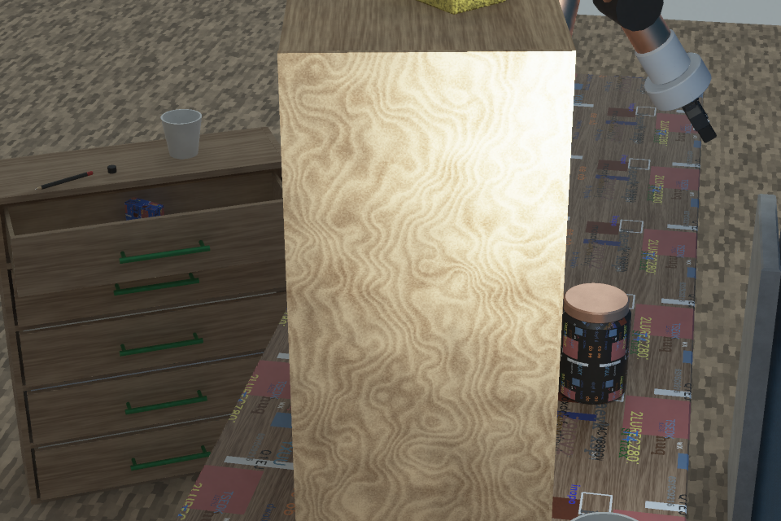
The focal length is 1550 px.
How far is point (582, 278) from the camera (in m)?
2.160
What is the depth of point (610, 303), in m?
1.830
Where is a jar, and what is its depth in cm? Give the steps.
Pixel: (595, 343)
Opposite edges: (592, 404), (598, 283)
Apparent span = √((598 - 592)² + (404 - 283)²) = 121 px
Actual span ≈ 14.5 cm
Depth = focal length × actual span / apparent span = 1550 × 14.5 / 121 = 185.7 cm
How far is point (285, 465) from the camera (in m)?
1.756
